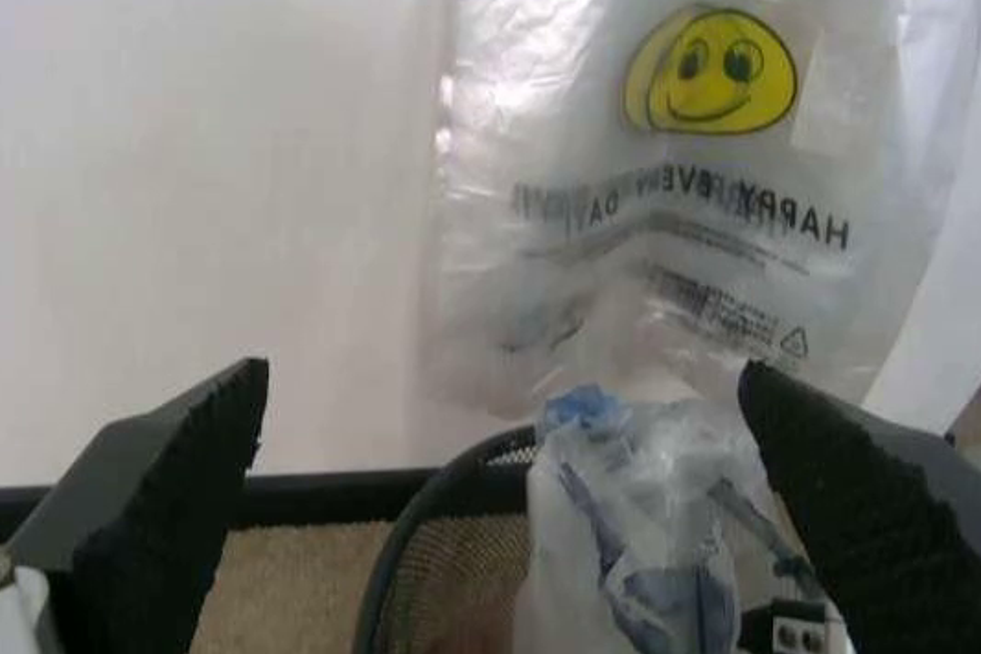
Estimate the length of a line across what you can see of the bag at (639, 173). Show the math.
Actual size ≈ 30.4 cm
Edge pixels: (438, 173), (952, 173)
Size in pixels = 952 − 438 = 514 px
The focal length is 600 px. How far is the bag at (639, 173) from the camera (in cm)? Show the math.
Depth = focal length × actual size ÷ size in pixels = 600 × 30.4 ÷ 514 = 35.5 cm
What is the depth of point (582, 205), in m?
0.37
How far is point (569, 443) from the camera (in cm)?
29.4
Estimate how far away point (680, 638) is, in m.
0.22
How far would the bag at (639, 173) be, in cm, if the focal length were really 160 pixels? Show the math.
Depth = focal length × actual size ÷ size in pixels = 160 × 30.4 ÷ 514 = 9.5 cm
